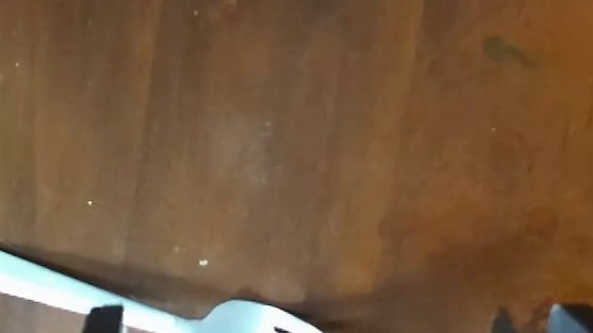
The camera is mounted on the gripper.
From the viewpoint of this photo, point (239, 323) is 0.266m away.
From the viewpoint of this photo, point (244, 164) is 0.266m away.
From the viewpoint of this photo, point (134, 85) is 0.283m away.
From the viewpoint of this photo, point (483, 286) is 0.235m away.
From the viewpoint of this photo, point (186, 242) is 0.277m away.
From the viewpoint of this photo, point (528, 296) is 0.230m away.
